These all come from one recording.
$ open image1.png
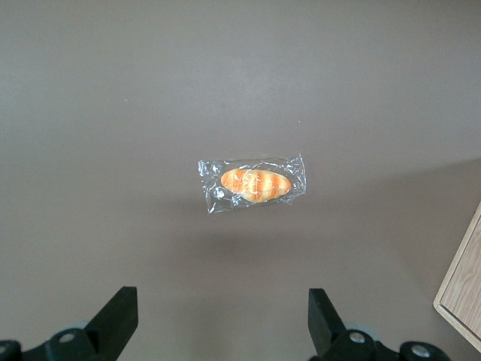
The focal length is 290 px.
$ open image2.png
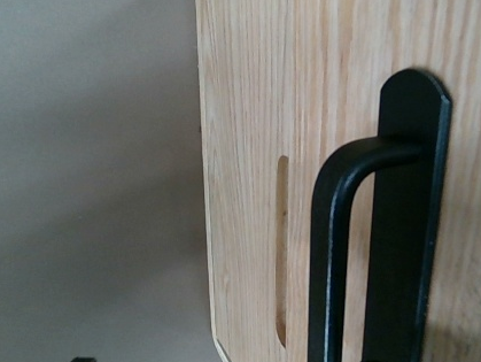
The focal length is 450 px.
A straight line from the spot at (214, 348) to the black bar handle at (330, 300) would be 34.4 cm long.
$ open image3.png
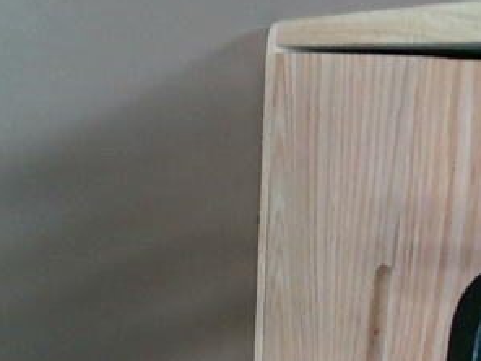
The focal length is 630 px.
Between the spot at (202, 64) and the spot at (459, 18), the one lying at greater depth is the spot at (202, 64).
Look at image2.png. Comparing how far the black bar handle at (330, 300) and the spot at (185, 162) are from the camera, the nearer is the black bar handle at (330, 300).
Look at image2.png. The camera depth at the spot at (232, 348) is 38.3 cm.
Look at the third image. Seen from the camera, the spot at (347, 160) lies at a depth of 31.0 cm.
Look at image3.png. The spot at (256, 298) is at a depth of 43.3 cm.
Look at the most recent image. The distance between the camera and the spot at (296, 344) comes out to 37.5 cm.
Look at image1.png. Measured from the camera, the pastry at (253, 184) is 58.5 cm away.
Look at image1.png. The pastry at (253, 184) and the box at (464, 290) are 44.2 cm apart.
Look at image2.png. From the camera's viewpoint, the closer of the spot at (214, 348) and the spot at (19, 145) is the spot at (19, 145).
